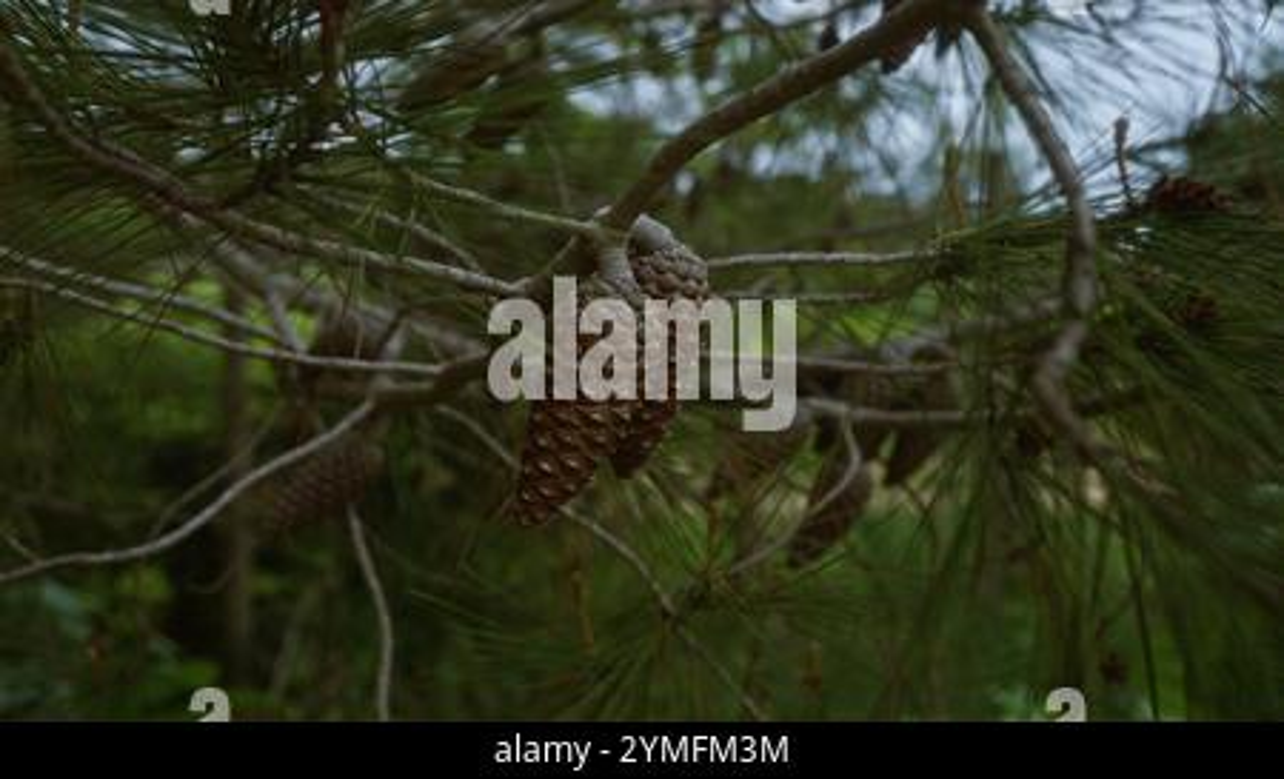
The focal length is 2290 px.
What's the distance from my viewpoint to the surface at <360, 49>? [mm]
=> 814mm
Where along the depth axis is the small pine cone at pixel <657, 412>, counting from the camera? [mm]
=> 838mm
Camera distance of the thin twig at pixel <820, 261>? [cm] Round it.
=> 87cm
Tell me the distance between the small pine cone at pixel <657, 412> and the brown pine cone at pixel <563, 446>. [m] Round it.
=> 0.05m
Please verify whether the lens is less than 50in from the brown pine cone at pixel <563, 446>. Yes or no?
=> yes
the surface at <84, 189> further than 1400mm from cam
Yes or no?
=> no
